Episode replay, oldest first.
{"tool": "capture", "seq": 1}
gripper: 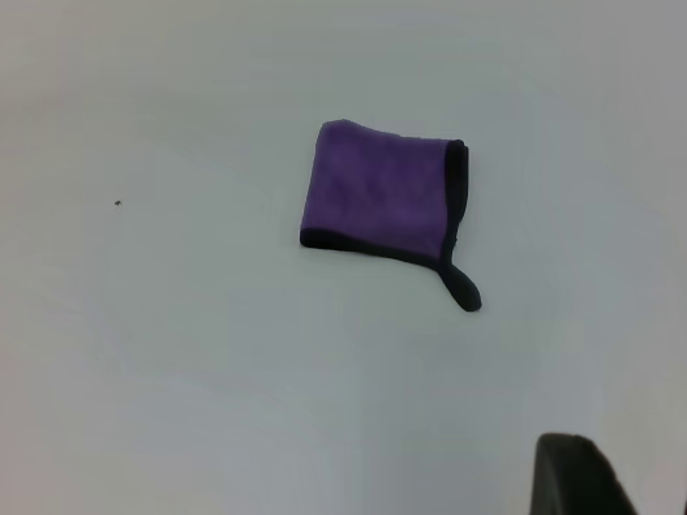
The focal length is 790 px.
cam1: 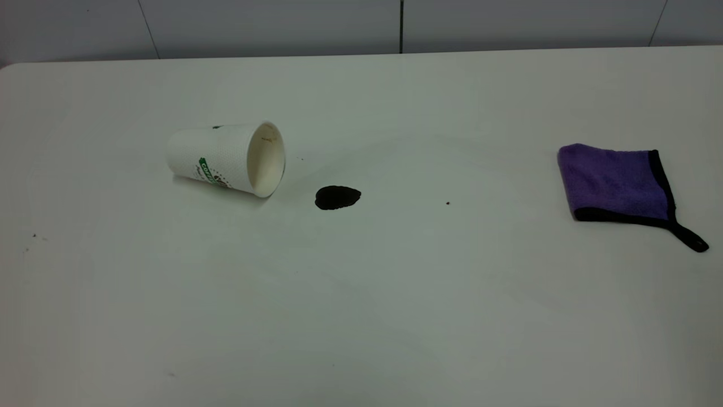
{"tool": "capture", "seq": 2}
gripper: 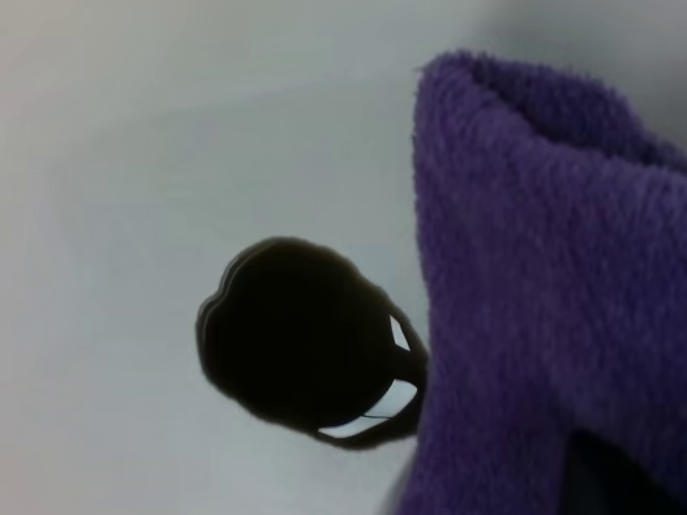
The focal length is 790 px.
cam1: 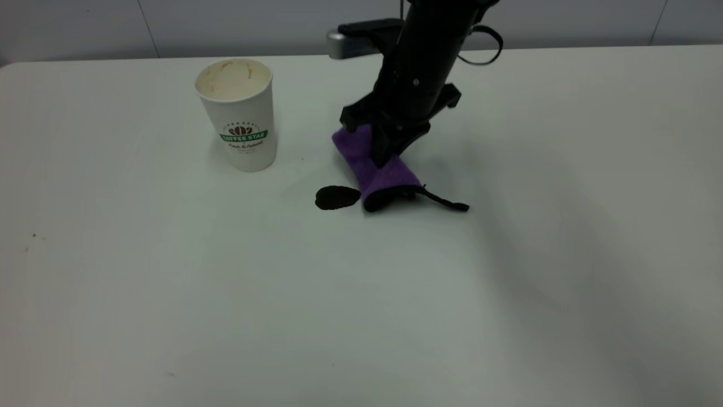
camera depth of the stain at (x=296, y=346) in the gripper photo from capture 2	175 mm
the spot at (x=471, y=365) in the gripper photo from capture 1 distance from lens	519 mm
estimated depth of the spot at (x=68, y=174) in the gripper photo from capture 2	185 mm
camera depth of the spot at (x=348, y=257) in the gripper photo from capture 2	173 mm
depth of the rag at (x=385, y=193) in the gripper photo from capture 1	586 mm
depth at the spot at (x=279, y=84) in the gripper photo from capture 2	175 mm
